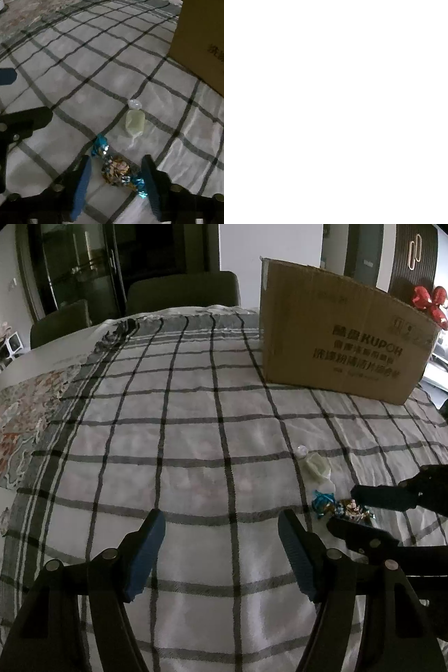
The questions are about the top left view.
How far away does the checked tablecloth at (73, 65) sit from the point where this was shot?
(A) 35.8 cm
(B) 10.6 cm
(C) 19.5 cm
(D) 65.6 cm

C

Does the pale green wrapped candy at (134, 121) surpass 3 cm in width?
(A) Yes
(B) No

B

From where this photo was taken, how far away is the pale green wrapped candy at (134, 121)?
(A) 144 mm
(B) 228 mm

A

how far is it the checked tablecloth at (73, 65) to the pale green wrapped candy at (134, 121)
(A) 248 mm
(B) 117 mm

B

